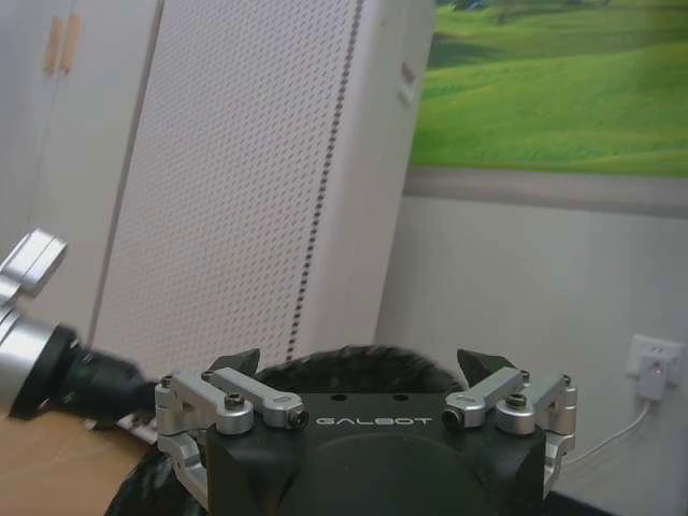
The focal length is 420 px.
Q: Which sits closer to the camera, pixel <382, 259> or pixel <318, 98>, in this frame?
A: pixel <318, 98>
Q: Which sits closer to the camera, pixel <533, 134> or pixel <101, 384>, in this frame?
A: pixel <101, 384>
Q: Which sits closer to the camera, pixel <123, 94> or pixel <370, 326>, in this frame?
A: pixel <370, 326>
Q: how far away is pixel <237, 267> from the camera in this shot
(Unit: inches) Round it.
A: 29
